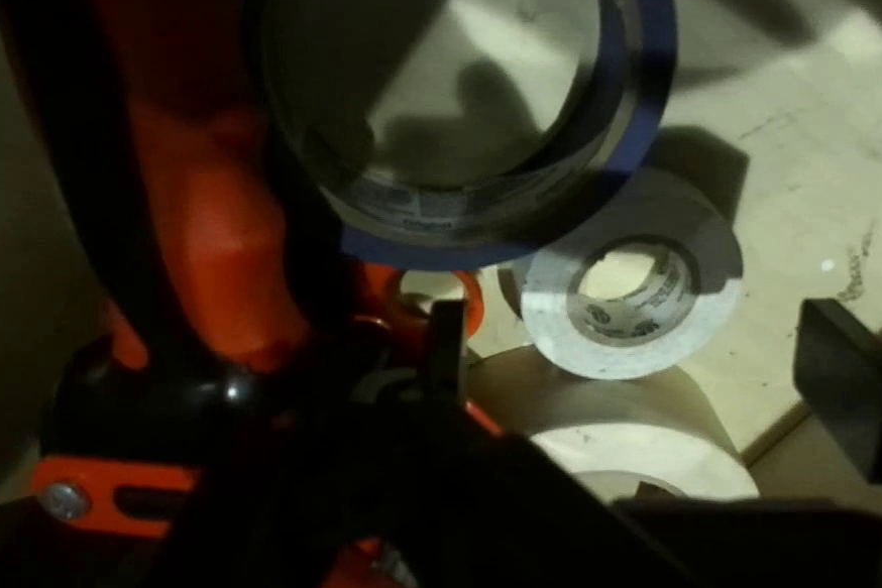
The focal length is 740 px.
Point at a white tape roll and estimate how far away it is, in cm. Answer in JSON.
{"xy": [621, 357], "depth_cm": 20.5}
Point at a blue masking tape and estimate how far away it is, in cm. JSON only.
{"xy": [651, 80], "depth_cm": 16.2}
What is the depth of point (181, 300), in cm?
12.6
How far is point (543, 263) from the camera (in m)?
0.190
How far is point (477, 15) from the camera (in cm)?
16.8
